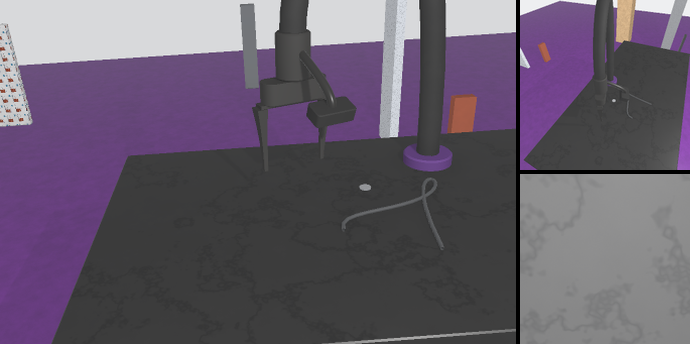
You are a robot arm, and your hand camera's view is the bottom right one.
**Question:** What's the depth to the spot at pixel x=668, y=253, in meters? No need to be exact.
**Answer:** 0.17 m

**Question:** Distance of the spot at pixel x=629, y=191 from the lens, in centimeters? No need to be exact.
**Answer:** 16 cm

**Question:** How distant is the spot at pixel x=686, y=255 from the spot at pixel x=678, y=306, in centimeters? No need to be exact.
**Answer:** 4 cm

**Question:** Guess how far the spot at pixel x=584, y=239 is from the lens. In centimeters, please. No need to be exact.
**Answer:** 17 cm

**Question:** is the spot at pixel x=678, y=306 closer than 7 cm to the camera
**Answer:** Nope

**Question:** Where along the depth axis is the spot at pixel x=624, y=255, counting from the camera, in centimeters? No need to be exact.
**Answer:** 17 cm

